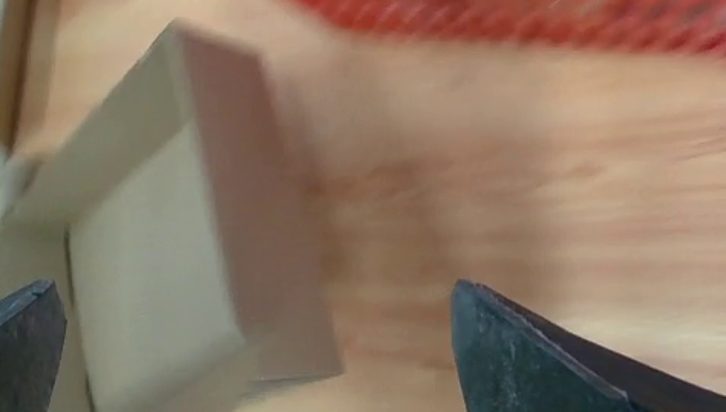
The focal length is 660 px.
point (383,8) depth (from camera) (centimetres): 38.4
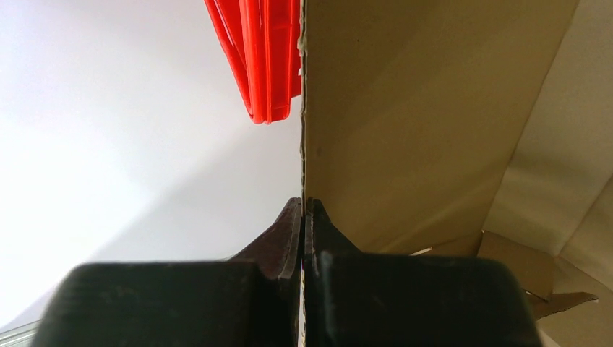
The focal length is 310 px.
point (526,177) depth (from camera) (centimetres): 25.2
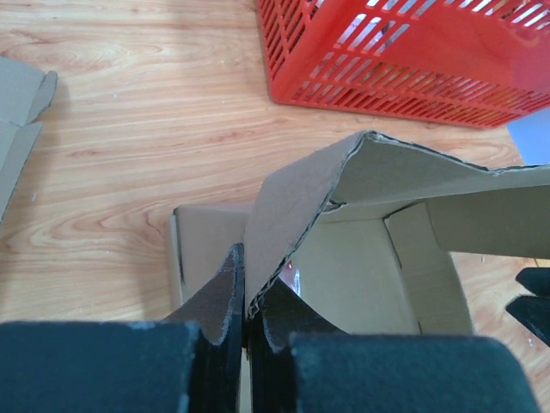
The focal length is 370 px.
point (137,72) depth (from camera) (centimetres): 37.5
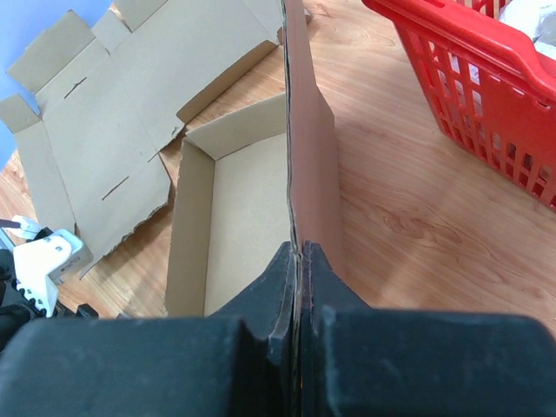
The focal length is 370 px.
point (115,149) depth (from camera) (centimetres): 61.7
